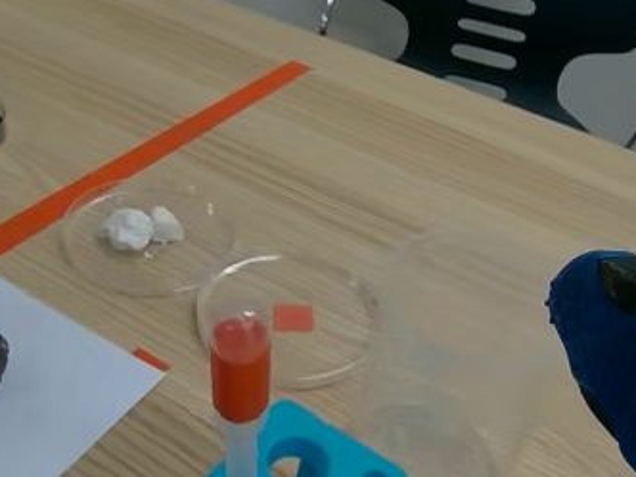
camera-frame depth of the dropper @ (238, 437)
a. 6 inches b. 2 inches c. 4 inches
a
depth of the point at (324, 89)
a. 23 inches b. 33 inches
a
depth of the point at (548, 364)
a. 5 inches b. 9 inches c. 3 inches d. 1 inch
b
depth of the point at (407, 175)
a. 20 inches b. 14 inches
a
